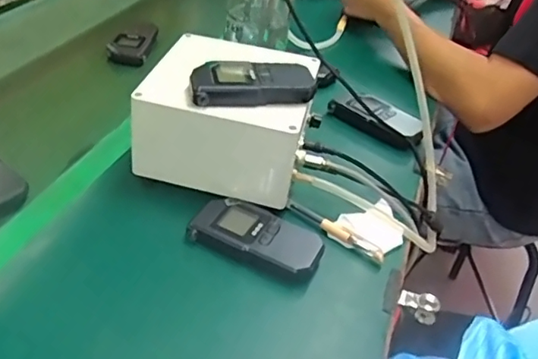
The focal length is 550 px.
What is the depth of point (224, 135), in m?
0.521
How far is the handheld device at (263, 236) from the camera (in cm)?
50.3
